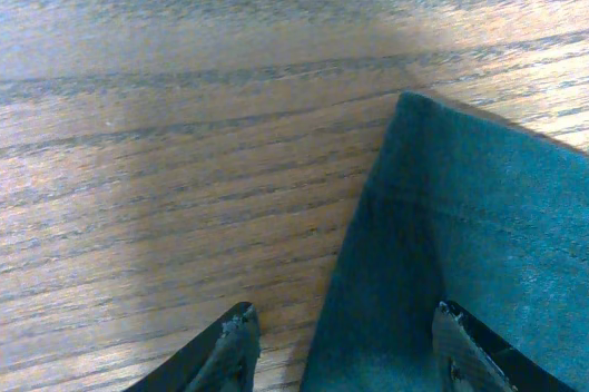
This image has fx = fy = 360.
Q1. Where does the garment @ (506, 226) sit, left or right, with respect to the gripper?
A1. right

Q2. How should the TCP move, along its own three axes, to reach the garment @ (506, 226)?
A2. right: 44 millimeters / up: 21 millimeters / forward: 13 millimeters

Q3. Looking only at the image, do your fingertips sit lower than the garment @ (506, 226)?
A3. yes

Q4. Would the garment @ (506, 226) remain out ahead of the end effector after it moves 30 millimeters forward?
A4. no

